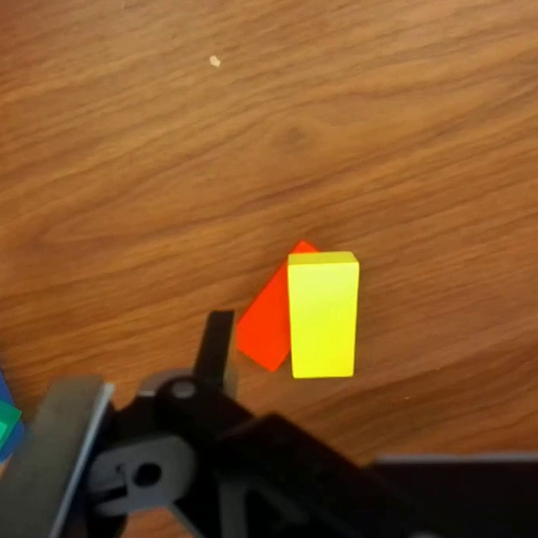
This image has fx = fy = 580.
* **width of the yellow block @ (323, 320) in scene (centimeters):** 2.9
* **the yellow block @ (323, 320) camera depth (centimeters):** 25.2
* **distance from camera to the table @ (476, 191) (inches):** 11.1
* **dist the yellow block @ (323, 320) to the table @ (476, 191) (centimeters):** 10.1
